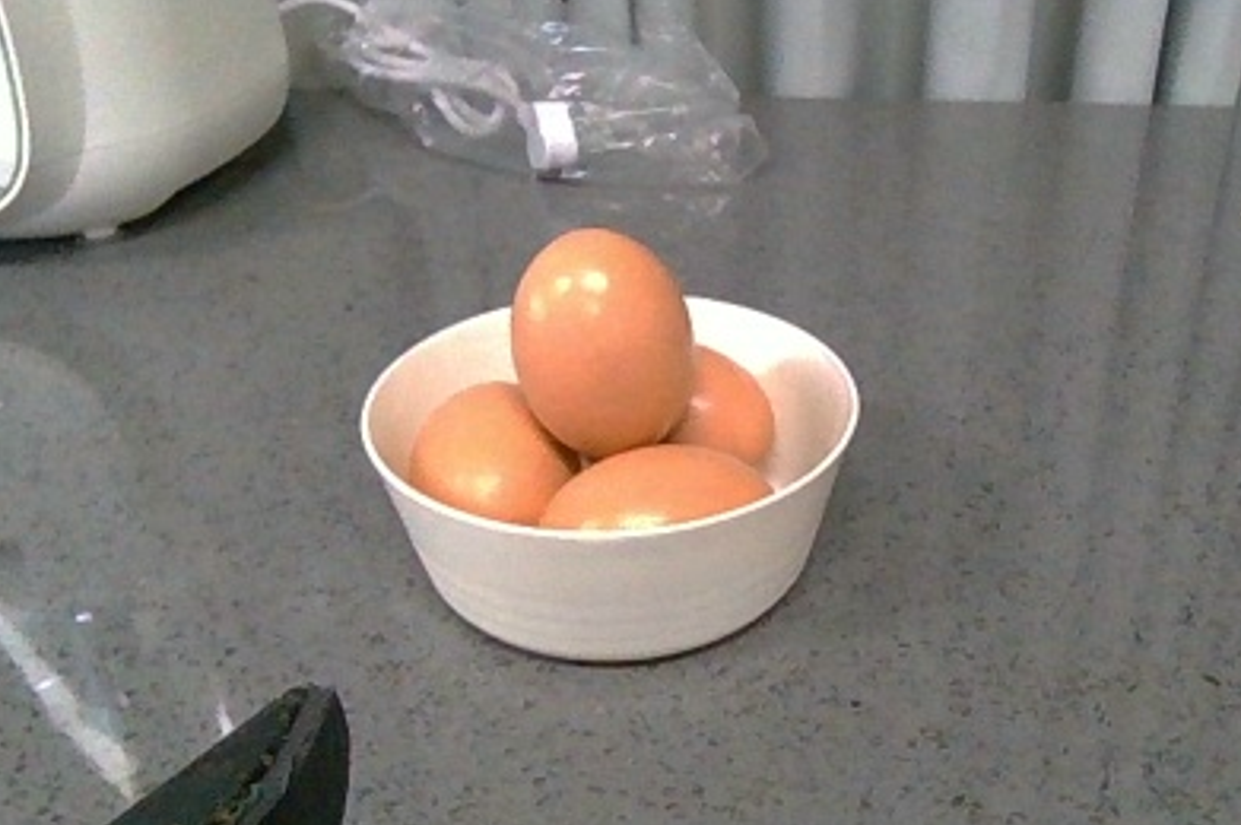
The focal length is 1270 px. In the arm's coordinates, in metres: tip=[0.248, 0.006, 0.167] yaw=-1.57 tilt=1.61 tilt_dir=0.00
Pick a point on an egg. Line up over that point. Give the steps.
Egg: pixel (601, 337)
Going straight down, the gripper lands: below the picture
Gap right in the picture ≈ -0.039 m
Gap up in the picture ≈ 0.182 m
Picture right, in the arm's axes = (cos(yaw), sin(yaw)) = (cos(-1.57), sin(-1.57)) = (0.001, -1.000)
Picture up, in the arm's axes = (-sin(yaw), cos(yaw)) = (1.000, 0.001)
Move = gap right · picture right + gap up · picture up = -0.039 · (0.001, -1.000) + 0.182 · (1.000, 0.001) = (0.182, 0.039) m
New position = tip + move = (0.248, 0.006) + (0.182, 0.039) = (0.430, 0.045) m
Distance to move = √(0.182² + 0.039²) = 0.186 m
Lined up already (within 0.02 m)? 0.186 ≥ 0.02, so no
